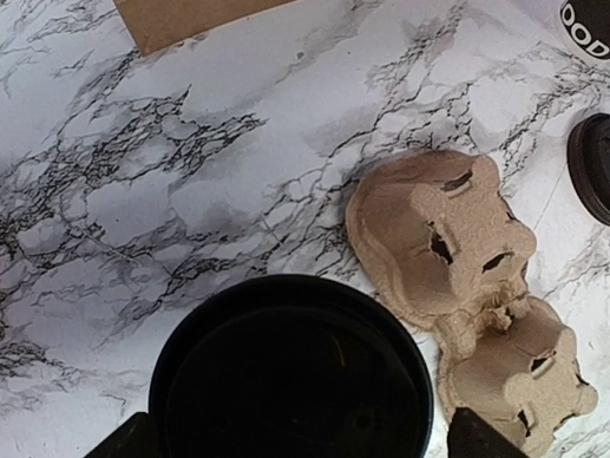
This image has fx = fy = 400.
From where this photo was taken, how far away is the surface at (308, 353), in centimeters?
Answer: 10.9 cm
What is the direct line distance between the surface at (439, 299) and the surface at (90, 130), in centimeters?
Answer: 24.0 cm
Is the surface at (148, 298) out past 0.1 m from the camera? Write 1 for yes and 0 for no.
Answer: 1
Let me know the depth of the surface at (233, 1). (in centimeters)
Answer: 23.6 cm
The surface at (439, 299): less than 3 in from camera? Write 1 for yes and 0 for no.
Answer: 0
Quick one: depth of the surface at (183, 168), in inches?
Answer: 9.2 in
